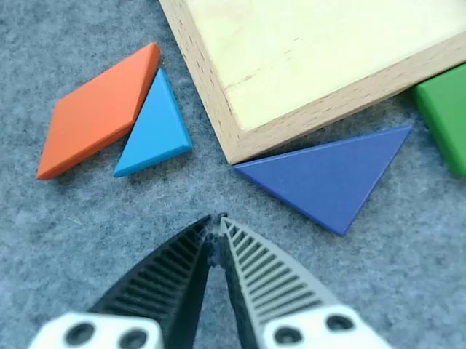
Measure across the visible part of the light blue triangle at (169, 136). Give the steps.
True size ~ 2.6 cm
Opposite edges: (135, 121), (192, 146)
Size in the image = sqrt((192 - 135)**2 + (146 - 121)**2) = 62 px
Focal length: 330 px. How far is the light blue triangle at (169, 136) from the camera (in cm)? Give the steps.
Depth = focal length * true size / size in the image = 330 * 2.6 / 62 = 13.8 cm
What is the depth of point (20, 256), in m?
0.148
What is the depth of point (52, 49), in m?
0.151
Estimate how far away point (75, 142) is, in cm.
13.7
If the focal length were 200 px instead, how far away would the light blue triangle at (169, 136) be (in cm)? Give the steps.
Depth = focal length * true size / size in the image = 200 * 2.6 / 62 = 8.4 cm
